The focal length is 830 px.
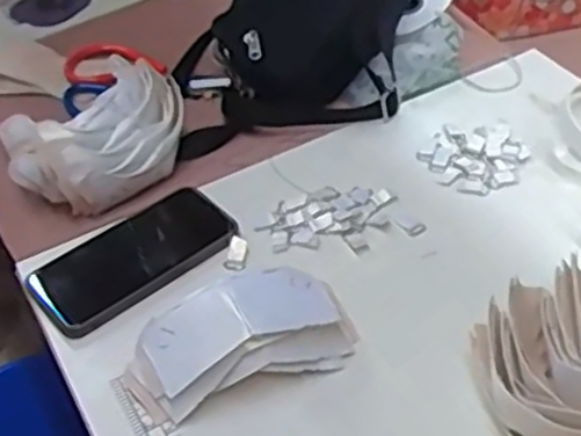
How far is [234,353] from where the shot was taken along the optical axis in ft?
1.73

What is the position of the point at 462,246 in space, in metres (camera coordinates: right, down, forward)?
(0.134, 0.022, 0.643)

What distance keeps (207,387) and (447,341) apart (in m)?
0.18

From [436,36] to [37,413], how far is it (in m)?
0.89

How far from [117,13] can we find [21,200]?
0.875ft

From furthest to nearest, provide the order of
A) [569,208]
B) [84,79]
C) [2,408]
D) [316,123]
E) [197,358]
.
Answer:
[2,408], [84,79], [316,123], [569,208], [197,358]

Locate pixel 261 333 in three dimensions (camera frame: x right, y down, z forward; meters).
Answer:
(-0.018, 0.074, 0.533)

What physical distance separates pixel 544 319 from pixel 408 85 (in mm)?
324

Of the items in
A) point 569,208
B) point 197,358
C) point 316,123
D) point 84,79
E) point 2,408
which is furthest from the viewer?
point 2,408

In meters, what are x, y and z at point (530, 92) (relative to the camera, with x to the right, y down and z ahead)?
(0.225, -0.118, 0.770)

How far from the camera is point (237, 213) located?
67.6 centimetres

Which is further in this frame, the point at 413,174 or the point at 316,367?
the point at 413,174

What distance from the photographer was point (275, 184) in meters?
0.70

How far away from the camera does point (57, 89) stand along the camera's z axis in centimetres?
86.3

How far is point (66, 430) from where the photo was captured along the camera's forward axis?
1320mm

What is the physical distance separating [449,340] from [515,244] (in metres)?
0.10

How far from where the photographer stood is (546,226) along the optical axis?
0.66 meters

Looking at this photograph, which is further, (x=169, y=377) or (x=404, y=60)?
(x=404, y=60)

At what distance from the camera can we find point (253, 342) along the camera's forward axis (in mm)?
531

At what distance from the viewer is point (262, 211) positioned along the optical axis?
2.205 feet

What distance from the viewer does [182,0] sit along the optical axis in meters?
0.94

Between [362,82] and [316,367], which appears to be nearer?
[316,367]

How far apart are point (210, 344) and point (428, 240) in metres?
0.21
